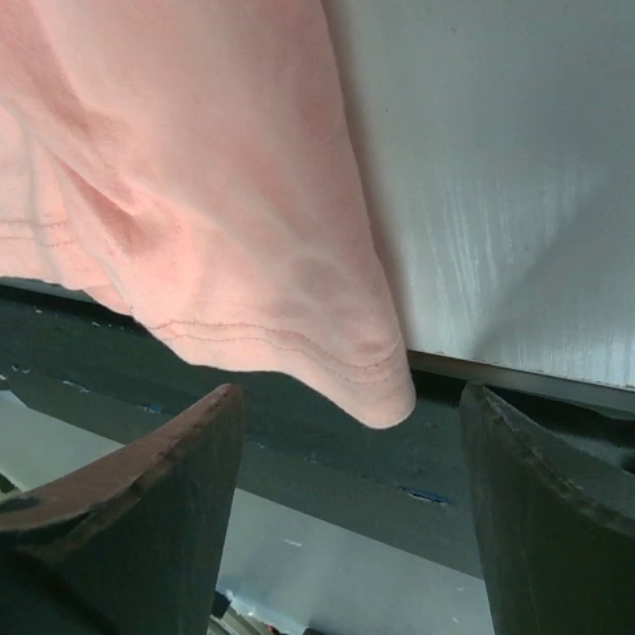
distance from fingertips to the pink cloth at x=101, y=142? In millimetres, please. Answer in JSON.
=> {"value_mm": 87}
